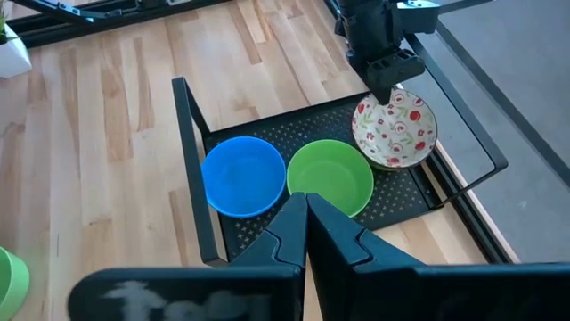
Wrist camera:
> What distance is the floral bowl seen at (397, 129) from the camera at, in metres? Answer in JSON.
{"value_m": 0.439}
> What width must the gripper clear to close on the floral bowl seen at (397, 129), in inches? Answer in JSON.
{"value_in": 4.6}
